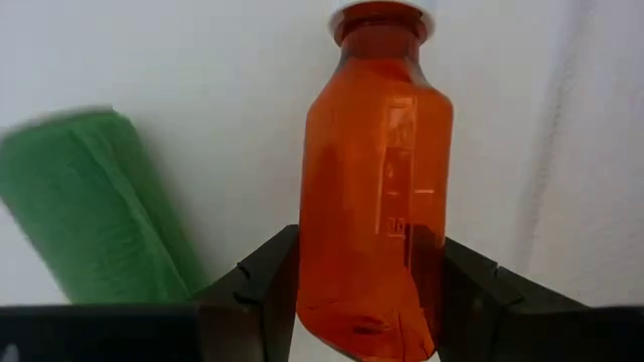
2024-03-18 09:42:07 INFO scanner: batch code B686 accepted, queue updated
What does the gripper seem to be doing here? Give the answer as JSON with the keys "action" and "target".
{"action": "grasping or holding", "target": "orange bottle"}
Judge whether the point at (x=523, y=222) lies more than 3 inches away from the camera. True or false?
true
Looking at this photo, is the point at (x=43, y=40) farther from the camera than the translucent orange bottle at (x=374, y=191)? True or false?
true
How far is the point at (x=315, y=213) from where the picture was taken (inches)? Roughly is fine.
about 3 inches
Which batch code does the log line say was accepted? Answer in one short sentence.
The accepted batch code was B686.
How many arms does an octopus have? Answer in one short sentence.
An octopus has eight arms.
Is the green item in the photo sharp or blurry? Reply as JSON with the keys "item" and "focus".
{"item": "green item", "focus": "blurry"}
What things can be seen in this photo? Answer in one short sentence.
An orange see-through bottle, a rolled or folded green cloth-like item, and dark gripper fingers are in view over a pale surface.
